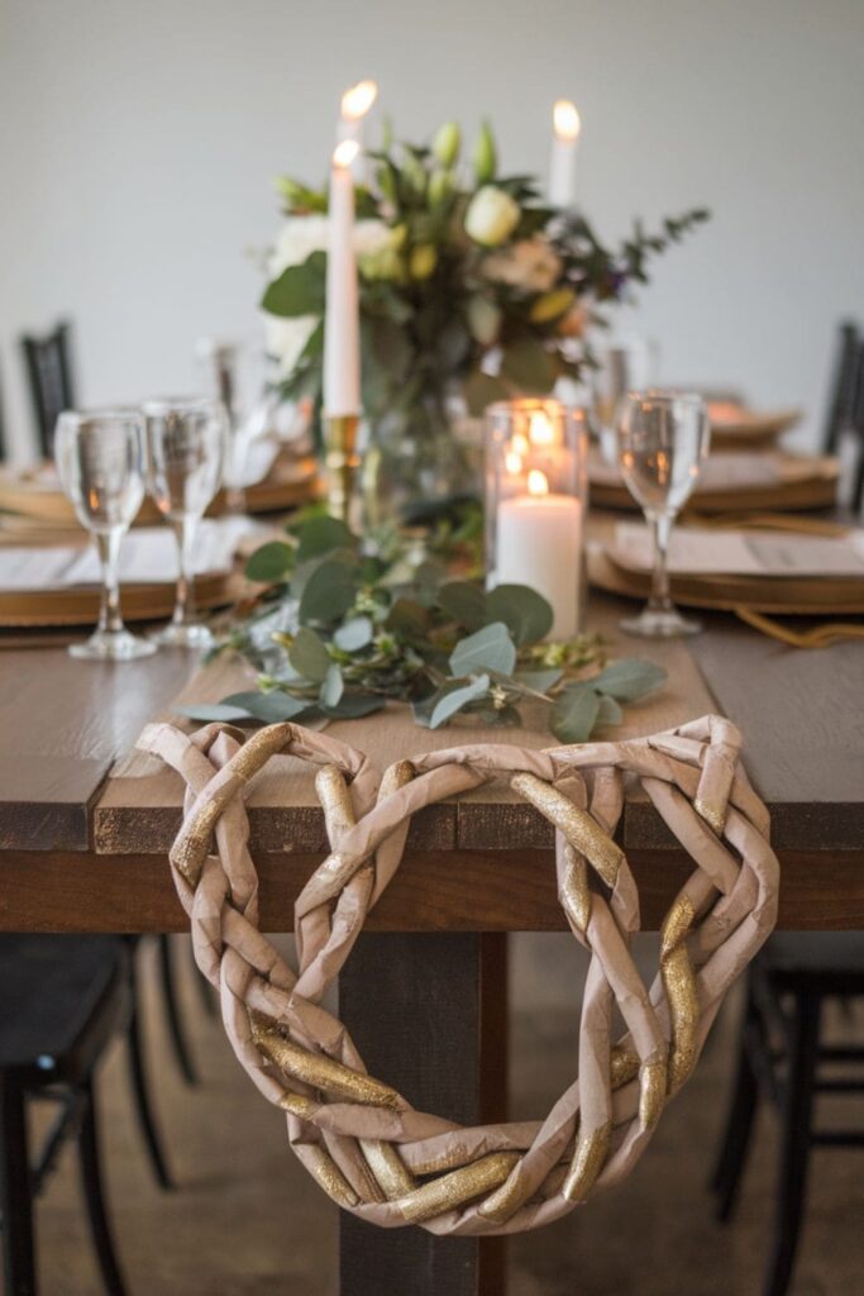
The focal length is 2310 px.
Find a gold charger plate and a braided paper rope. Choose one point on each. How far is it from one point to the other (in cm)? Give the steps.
Gold charger plate: pixel (739, 494), depth ~ 251.9 cm
Braided paper rope: pixel (595, 908), depth ~ 142.0 cm
Gap in the image plane ~ 40.2 cm
Depth gap = 251.9 - 142.0 = 109.9 cm
Distance = sqrt(gap in the image plane**2 + depth gap**2) = sqrt(40.2**2 + 109.9**2) = 117.0 cm
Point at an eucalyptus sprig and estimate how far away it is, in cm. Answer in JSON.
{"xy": [413, 639], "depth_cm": 170.8}
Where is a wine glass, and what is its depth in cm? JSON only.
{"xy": [104, 508], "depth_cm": 183.3}
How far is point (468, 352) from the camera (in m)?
2.33
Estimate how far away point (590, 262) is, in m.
2.39
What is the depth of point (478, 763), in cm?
144.0
